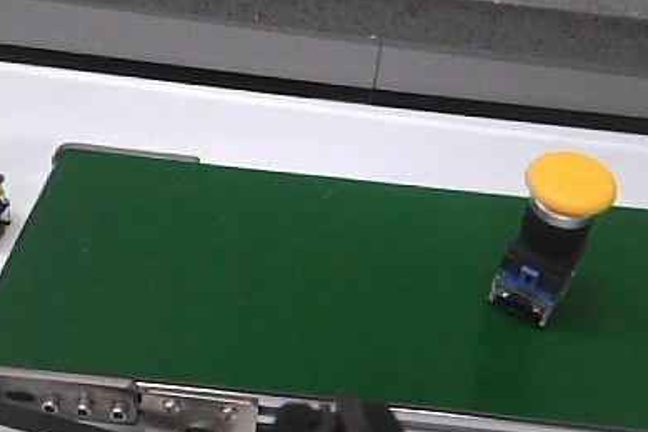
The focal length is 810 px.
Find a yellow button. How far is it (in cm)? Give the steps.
Pixel: (573, 184)
Edge pixels: (528, 185), (615, 185)
Size in the image = 615 - 528 = 87 px
Actual size ≈ 3.6 cm
Distance from the camera = focal length · actual size / size in the image = 810 · 3.6 / 87 = 33.5 cm
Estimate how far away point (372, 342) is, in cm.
36.7
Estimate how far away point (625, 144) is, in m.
0.611
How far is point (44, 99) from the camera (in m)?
0.584
